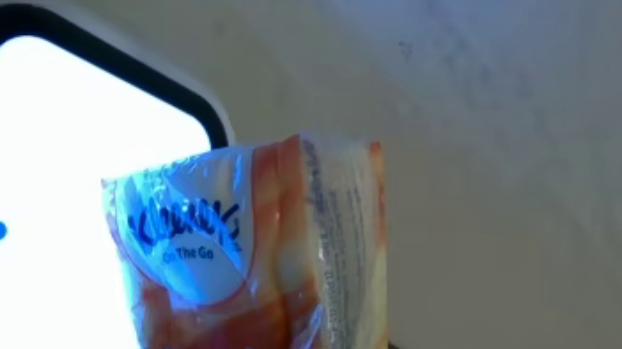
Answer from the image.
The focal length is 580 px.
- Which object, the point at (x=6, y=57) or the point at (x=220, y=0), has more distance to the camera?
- the point at (x=220, y=0)
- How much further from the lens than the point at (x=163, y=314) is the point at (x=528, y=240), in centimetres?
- 19.1 cm
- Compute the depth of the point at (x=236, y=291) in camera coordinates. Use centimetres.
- 9.4 cm
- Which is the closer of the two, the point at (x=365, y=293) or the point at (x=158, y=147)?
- the point at (x=365, y=293)
